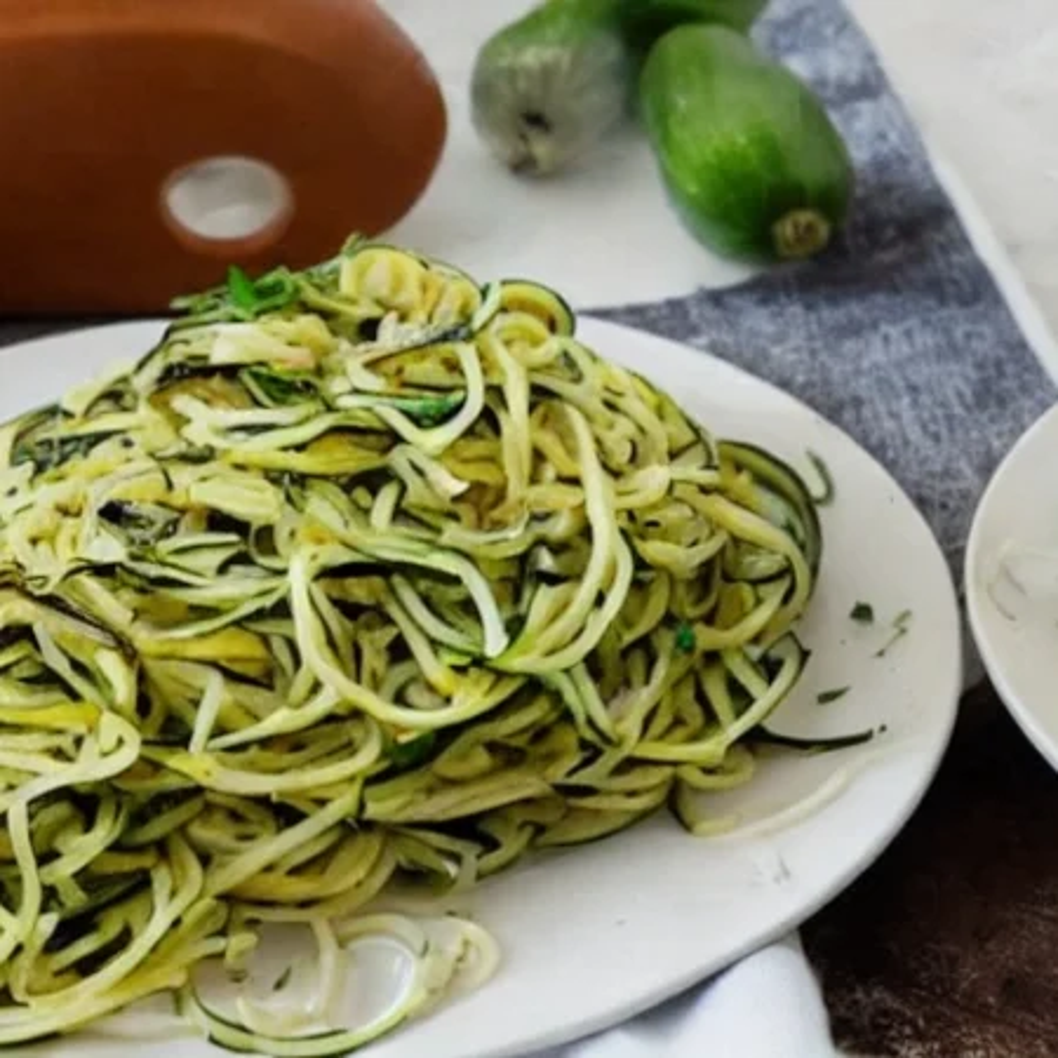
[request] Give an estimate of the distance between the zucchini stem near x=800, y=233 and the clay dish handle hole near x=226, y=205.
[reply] Approximately 161 millimeters.
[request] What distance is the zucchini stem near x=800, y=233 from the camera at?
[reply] 955 millimeters from the camera.
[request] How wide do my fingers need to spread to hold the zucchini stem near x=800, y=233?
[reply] About 15 millimeters.
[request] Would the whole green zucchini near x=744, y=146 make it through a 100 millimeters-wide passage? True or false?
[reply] True
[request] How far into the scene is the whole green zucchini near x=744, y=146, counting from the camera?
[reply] The whole green zucchini near x=744, y=146 sits about 946 millimeters away.
